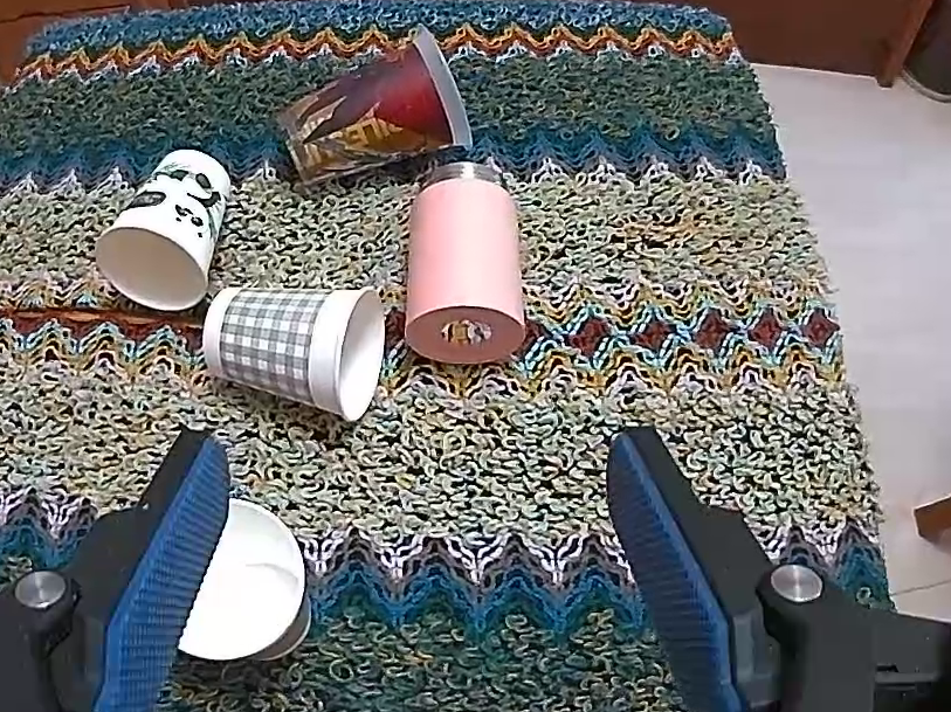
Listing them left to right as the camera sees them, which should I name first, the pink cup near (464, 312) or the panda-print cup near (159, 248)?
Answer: The panda-print cup.
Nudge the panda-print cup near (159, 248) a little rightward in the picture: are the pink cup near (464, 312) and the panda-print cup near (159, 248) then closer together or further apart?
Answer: Closer together.
